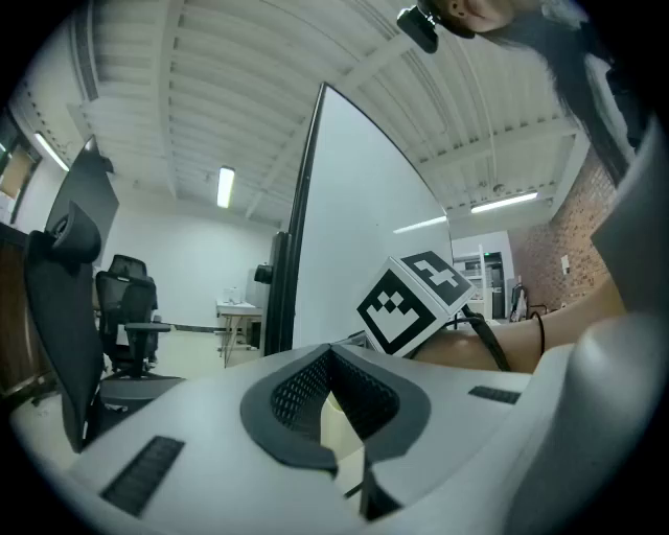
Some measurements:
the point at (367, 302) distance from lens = 6 inches.
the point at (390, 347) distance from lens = 5 inches.
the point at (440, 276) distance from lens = 5 inches.
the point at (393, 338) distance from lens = 5 inches.
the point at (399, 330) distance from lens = 5 inches.
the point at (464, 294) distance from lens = 5 inches.
